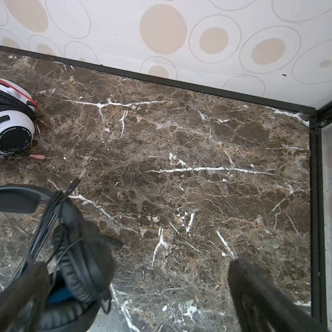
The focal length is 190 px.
[INFO] gripper advance to level with the pink plug at pixel (36, 157): 13.0 inches.
[INFO] left or right the pink plug at pixel (36, 157): Left.
[INFO] the white headset at pixel (4, 126) sideways distance from gripper: Left 10.1 inches.
